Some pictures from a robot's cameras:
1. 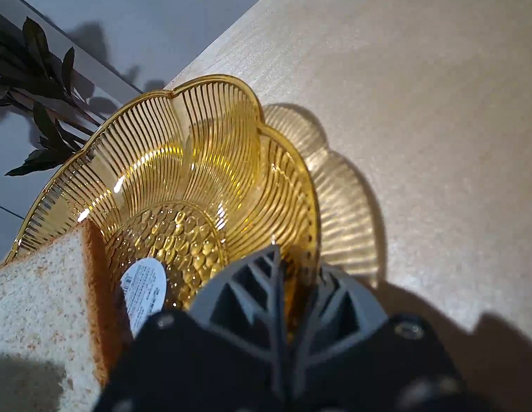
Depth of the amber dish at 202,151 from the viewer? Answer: About 180 mm
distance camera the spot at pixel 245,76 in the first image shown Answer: About 223 mm
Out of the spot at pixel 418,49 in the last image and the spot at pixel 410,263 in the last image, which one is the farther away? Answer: The spot at pixel 418,49 in the last image
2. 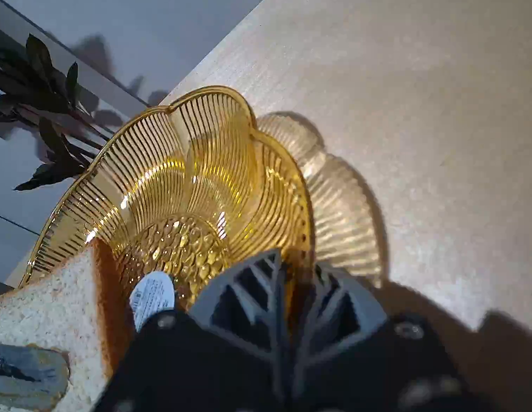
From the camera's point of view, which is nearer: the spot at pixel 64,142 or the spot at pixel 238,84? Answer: The spot at pixel 238,84
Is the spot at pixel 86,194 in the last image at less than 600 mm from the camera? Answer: Yes
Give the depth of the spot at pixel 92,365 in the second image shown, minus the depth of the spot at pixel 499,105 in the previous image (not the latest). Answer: 59 mm
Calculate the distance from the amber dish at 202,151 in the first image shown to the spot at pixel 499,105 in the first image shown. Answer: About 136 mm
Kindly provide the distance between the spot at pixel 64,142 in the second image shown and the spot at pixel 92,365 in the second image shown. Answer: About 1493 mm
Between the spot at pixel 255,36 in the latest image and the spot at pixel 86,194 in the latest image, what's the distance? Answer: About 167 mm
